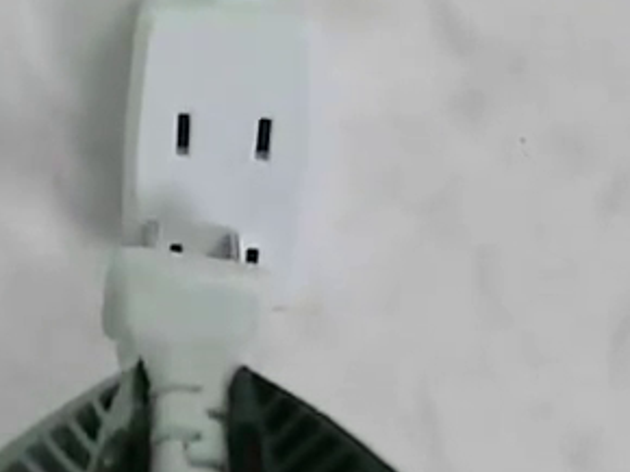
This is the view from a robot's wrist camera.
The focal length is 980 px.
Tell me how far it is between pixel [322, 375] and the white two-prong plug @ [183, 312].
About 58 millimeters.

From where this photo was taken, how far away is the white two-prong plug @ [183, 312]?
About 129 millimeters.

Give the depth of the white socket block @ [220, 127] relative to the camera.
About 143 millimeters.

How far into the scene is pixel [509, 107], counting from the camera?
About 161 millimeters.

